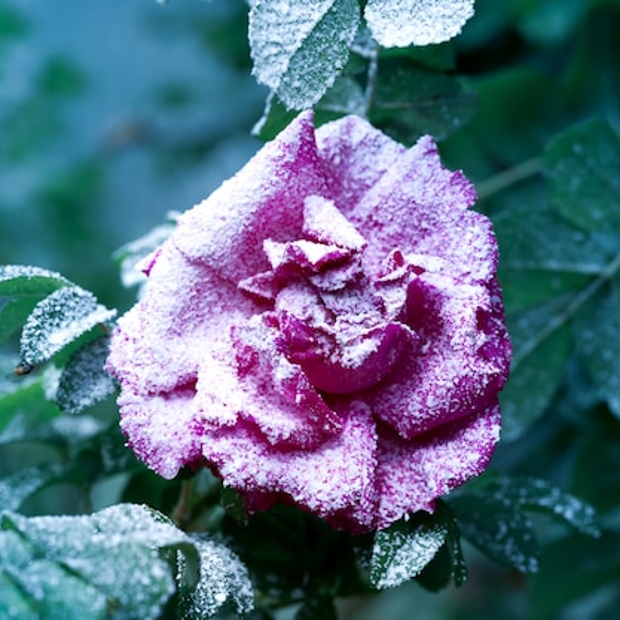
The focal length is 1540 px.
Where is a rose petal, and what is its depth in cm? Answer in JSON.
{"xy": [305, 470], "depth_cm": 26.8}
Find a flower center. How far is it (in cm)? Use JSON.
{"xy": [333, 304], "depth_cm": 27.4}
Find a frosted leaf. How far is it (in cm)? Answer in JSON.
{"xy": [8, 283], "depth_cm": 29.4}
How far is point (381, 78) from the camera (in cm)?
33.4
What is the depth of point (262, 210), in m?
0.28
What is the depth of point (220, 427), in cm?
26.7
